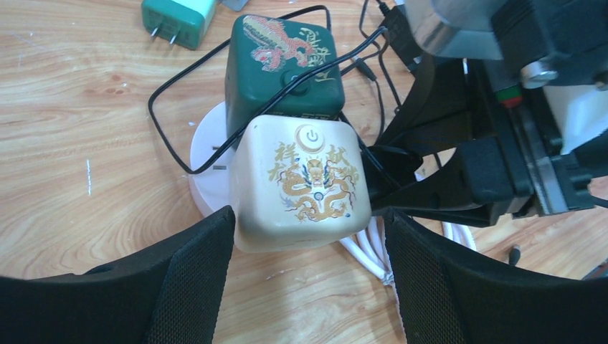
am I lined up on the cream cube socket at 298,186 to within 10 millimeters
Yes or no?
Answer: no
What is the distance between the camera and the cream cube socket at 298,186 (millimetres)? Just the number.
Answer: 134
